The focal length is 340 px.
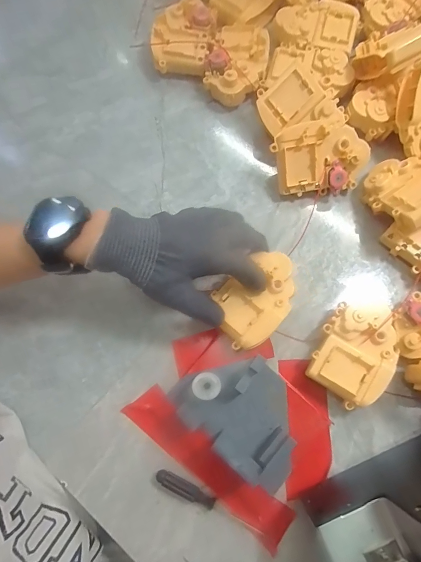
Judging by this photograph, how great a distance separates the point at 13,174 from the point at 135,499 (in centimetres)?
39.0

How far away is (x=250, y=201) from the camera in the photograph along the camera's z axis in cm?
40.5

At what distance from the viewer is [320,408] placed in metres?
0.325

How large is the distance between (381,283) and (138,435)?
30.2cm

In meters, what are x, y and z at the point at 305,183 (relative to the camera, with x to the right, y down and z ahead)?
(0.106, -0.105, 0.379)

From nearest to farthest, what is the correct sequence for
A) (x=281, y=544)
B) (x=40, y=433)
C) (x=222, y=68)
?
(x=281, y=544) → (x=40, y=433) → (x=222, y=68)

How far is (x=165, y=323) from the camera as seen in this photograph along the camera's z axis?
361 mm

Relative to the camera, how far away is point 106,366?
14.04 inches

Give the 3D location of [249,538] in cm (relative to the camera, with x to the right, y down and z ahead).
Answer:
(3.7, 24.3, 29.8)

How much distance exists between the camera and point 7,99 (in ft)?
1.544

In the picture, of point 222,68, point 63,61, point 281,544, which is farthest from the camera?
point 63,61

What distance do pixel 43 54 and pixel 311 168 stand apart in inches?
15.20

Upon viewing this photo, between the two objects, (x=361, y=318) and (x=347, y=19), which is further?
(x=347, y=19)

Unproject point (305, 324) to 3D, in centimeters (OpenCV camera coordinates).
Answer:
(10.2, 4.8, 35.5)

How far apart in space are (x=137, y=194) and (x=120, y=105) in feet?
0.423

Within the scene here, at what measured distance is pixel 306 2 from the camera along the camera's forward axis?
457 mm

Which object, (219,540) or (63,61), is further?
(63,61)

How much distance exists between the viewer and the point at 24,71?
477 millimetres

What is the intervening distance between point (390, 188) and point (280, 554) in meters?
0.377

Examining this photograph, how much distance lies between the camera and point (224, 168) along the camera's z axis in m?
0.421

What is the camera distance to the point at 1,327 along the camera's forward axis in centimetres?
37.6

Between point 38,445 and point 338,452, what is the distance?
29.6 cm

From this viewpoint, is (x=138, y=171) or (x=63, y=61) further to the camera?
(x=63, y=61)
